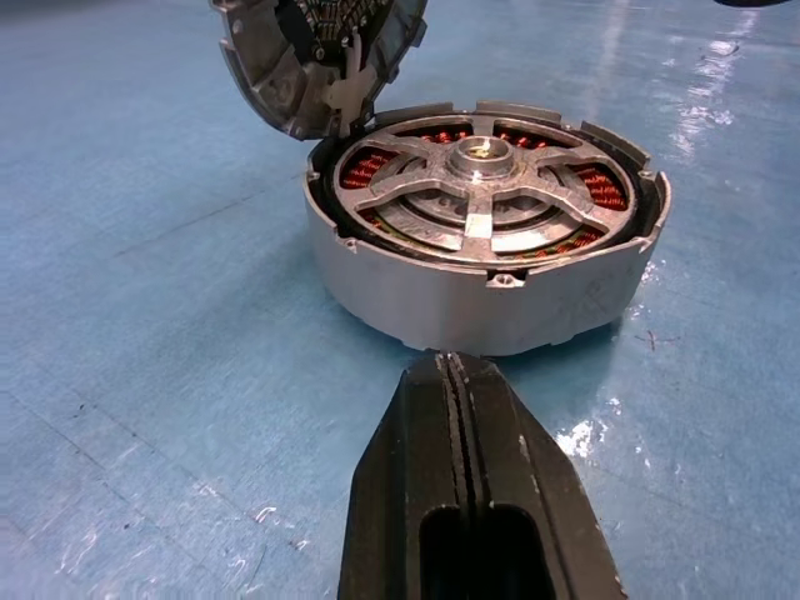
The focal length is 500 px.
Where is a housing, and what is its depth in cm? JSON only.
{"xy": [486, 294], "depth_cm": 10.1}
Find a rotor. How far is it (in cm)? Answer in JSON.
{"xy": [481, 188], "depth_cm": 12.5}
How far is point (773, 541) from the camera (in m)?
0.093
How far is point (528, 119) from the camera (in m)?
0.160
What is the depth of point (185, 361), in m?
0.125
